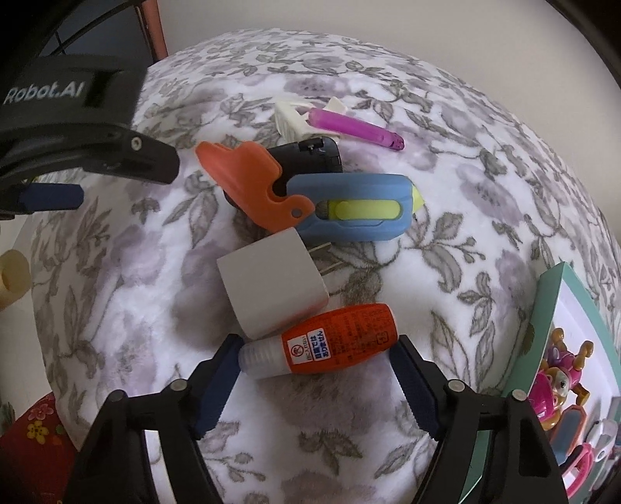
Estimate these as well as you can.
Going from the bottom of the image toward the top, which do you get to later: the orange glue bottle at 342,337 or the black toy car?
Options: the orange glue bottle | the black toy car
the black toy car

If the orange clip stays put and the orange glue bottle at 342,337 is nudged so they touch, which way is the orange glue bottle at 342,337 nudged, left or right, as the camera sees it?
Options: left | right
left

